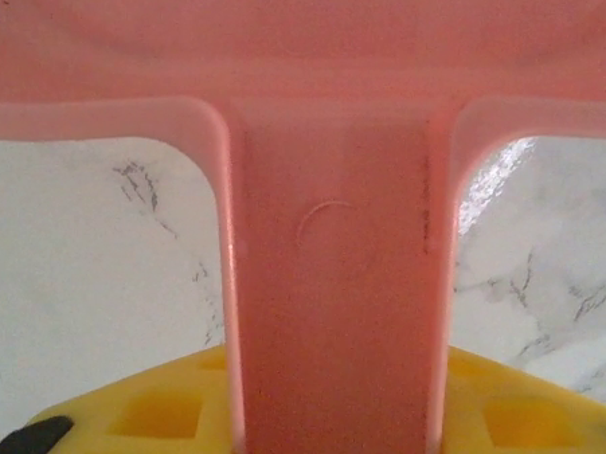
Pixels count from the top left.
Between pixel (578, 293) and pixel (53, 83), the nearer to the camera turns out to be pixel (53, 83).
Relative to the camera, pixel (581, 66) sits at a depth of 8.0 centimetres.
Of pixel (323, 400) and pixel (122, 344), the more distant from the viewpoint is pixel (122, 344).
